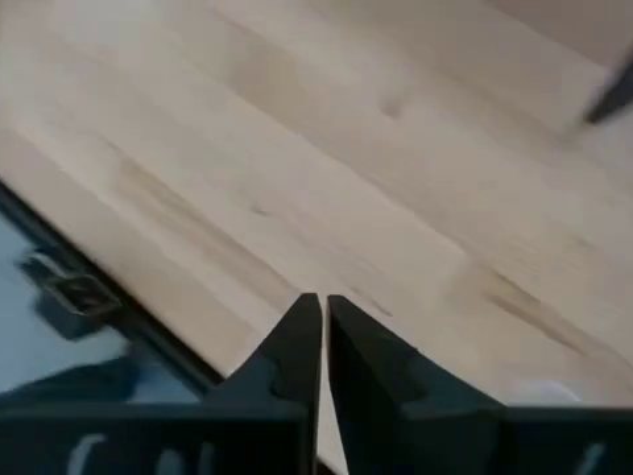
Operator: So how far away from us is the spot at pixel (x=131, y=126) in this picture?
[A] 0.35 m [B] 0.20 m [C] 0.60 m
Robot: [A] 0.35 m
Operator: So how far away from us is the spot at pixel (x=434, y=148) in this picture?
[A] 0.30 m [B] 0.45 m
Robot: [A] 0.30 m
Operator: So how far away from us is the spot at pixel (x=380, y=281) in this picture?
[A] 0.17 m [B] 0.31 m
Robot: [B] 0.31 m
